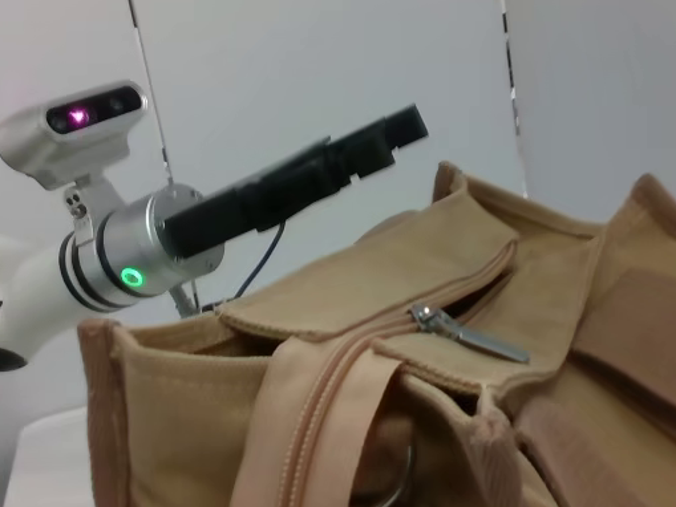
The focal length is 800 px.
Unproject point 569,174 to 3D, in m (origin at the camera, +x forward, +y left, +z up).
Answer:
(0.889, -0.258, 0.088)

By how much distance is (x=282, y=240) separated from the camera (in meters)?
0.882

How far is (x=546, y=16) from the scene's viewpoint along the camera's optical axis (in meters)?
0.860

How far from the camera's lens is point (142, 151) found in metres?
0.825

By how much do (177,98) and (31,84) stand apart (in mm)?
135

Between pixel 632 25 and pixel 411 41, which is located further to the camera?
pixel 411 41

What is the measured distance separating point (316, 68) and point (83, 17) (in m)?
0.235

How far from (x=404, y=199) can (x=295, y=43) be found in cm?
21.0

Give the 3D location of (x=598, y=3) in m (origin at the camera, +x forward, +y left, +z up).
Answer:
(0.783, -0.255, 0.245)

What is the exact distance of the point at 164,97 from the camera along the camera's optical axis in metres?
0.824

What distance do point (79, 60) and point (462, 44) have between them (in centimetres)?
41.1

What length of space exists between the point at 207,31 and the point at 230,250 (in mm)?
227

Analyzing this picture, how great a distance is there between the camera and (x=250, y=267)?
880 millimetres

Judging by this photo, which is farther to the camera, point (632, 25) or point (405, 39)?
point (405, 39)

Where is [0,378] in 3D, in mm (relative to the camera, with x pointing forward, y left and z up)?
(805, 328, -122)

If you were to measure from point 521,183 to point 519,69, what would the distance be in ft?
0.440

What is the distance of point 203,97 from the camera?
83.5 centimetres

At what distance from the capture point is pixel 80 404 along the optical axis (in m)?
0.832

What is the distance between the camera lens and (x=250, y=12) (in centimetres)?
83.5

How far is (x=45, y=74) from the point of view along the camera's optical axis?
2.590 feet

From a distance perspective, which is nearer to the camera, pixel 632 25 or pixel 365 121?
pixel 632 25
